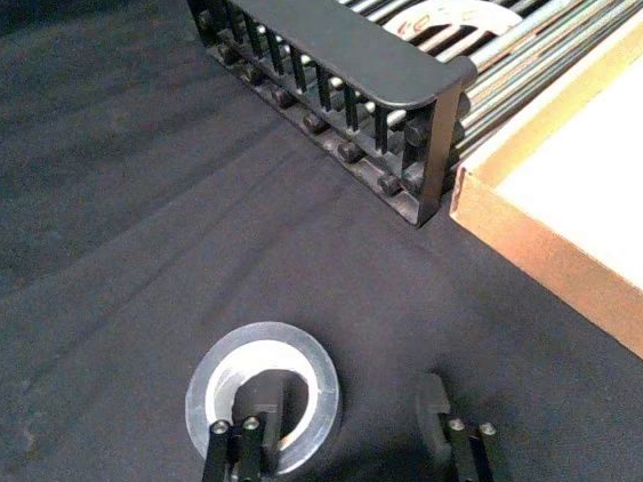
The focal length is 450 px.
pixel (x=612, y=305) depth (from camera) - 7.0 inches
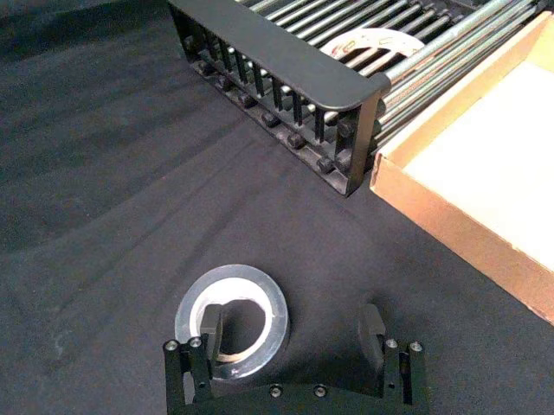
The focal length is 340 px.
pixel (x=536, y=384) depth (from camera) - 6.5 inches
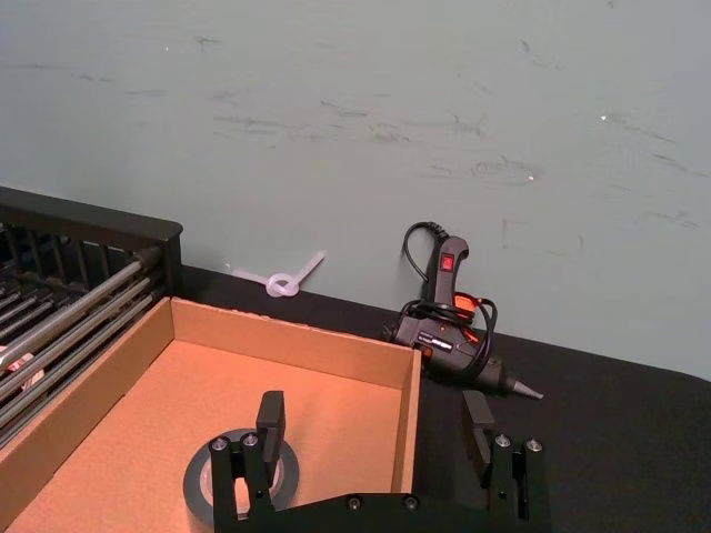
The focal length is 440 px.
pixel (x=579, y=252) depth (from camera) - 13.9 inches
